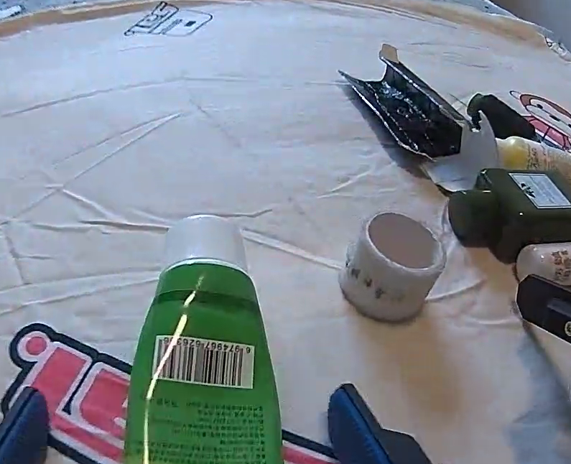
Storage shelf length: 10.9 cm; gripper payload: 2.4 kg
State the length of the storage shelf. 10.9 cm
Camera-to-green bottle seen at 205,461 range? about 95 millimeters
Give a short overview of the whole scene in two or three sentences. A green container with a white cap and a barcode label is at the front, between the dark tips of a gripper. A short, white, hollow cylinder stands to its right on a creased, pale covering with printed graphics. Along the right side are several bottles and an open carton with a shiny dark inside.
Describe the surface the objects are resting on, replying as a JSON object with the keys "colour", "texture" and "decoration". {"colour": "cream or beige", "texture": "creased, sheet-like covering", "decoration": "printed graphics in red, white and black"}
